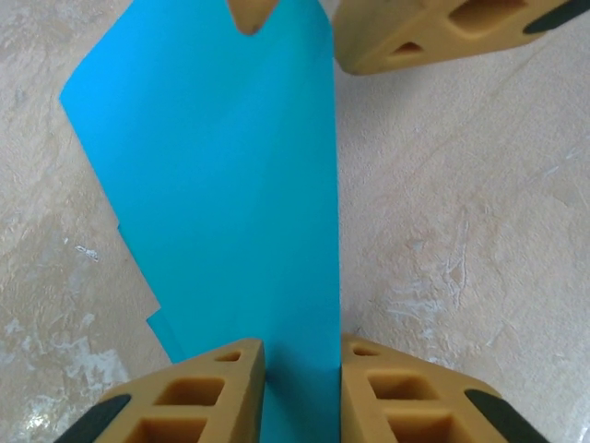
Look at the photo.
Of the pair the surface at (540, 266) and the surface at (53, 329), the one farther out is the surface at (53, 329).
The surface at (540, 266) and the surface at (29, 315) are 176 mm apart.
Relative to the camera, the surface at (76, 277) sits at a depth of 135 mm.
